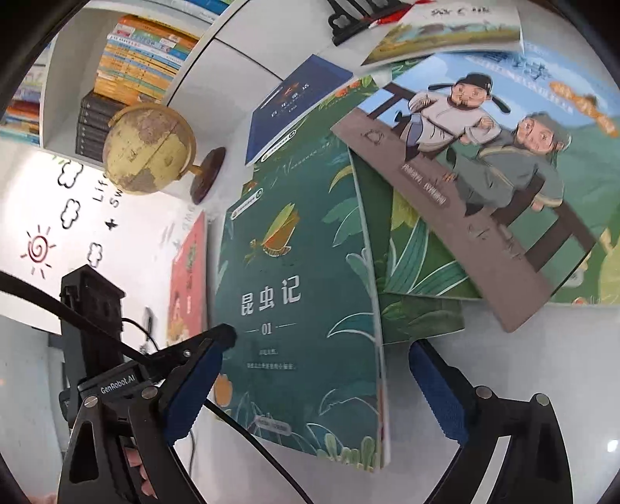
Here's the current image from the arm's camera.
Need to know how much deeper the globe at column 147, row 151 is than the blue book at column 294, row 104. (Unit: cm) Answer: 4.6 centimetres
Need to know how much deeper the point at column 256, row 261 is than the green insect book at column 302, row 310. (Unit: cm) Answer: 4.9 centimetres
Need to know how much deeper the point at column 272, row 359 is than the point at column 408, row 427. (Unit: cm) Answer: 6.0 centimetres
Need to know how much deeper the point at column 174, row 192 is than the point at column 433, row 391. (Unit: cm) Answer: 52.9 centimetres
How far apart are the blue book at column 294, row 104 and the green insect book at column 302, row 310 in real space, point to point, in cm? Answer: 25.6 centimetres
